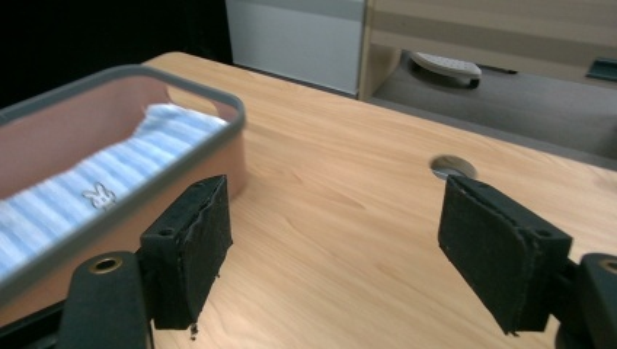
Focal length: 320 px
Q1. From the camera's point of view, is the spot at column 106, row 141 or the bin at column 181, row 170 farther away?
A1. the spot at column 106, row 141

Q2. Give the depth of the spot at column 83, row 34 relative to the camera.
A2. It's about 118.0 cm away.

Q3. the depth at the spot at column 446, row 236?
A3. The depth is 9.5 cm.

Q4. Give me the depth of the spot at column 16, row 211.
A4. It's 28.1 cm away.

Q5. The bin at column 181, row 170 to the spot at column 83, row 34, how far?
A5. Just about 131.7 cm.

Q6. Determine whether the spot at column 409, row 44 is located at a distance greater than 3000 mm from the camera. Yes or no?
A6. no

